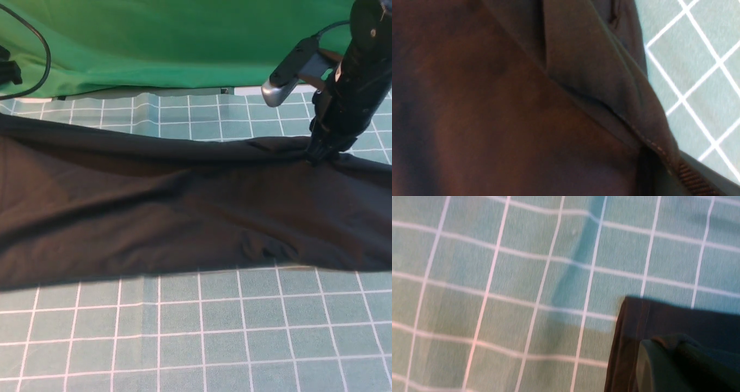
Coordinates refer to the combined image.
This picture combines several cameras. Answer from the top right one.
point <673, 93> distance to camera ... 0.18 metres
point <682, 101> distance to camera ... 0.18 metres
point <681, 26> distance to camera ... 0.17 metres
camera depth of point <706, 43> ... 0.18 metres
